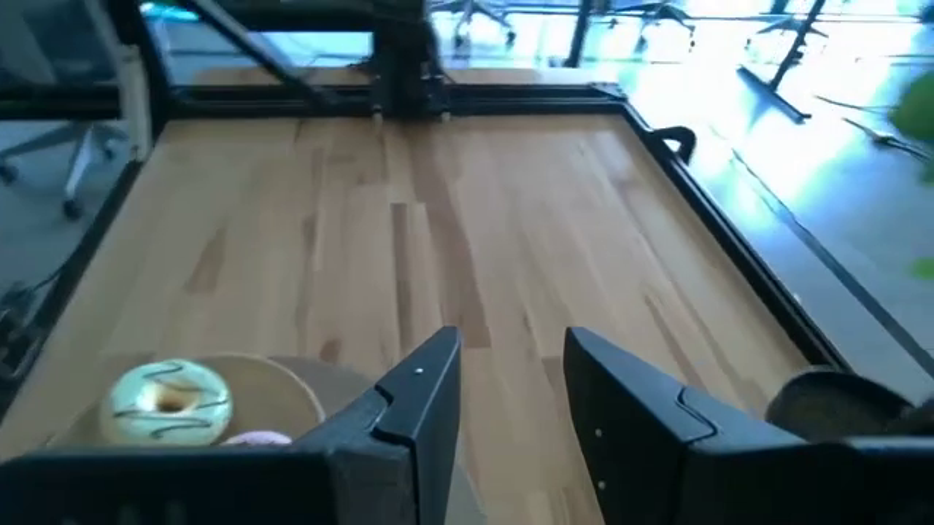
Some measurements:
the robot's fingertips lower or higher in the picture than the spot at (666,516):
higher
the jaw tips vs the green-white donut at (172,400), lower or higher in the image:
higher
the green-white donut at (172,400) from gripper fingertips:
13.5 inches
